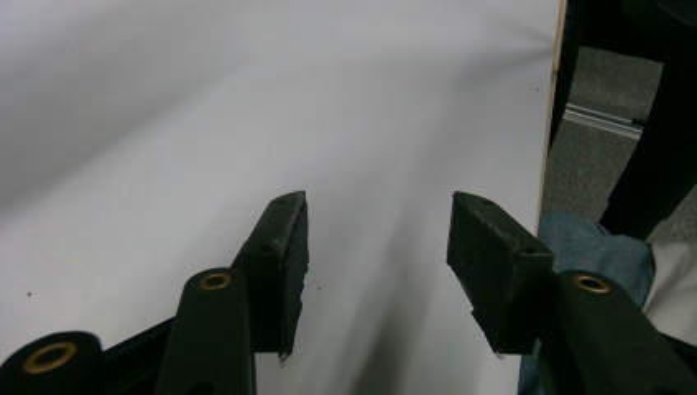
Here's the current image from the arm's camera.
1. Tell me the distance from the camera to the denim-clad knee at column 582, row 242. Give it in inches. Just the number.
10.0
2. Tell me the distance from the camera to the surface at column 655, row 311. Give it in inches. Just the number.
8.8
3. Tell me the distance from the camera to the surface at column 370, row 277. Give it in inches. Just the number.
5.5
